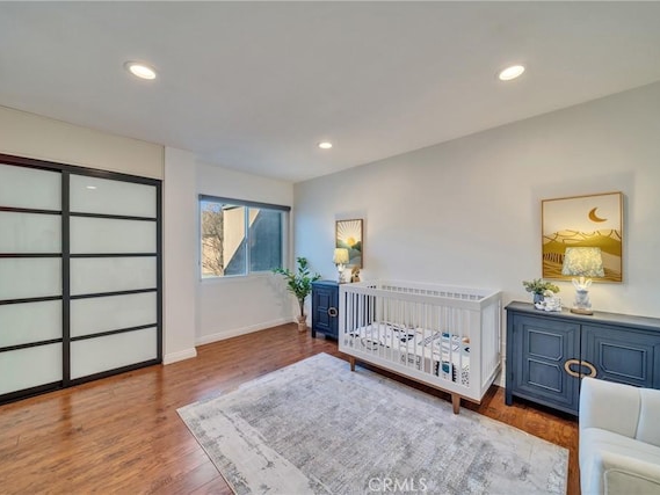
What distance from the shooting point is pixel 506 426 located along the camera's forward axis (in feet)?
6.77

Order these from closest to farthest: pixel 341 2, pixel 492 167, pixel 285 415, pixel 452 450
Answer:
pixel 341 2 → pixel 452 450 → pixel 285 415 → pixel 492 167

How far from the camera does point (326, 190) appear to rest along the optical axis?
4.45m

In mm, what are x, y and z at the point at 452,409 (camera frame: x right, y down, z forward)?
(1020, 1344, 2253)

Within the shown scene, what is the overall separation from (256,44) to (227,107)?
0.84 m

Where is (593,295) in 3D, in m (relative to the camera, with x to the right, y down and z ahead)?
(2.18, 0.39, 2.24)

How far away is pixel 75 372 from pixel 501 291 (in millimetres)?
4289

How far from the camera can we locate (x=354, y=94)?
211 cm

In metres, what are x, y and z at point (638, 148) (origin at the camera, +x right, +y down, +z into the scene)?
(2.36, -0.75, 2.07)

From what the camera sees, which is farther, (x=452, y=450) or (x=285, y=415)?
(x=285, y=415)

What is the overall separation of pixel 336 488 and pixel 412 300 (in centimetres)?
152

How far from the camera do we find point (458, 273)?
2998 mm

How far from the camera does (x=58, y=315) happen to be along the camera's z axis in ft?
8.64

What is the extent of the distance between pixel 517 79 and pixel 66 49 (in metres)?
2.92

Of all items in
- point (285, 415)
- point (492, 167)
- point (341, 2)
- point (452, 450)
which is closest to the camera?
point (341, 2)

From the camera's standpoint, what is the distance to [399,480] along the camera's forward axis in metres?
1.59

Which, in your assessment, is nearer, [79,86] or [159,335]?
[79,86]

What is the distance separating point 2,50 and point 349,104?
2.22m

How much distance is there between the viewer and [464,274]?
2950 mm

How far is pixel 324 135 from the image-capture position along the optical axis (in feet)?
9.45

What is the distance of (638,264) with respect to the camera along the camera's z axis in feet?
6.77

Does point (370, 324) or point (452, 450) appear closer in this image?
point (452, 450)

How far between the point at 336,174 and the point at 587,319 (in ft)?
11.0
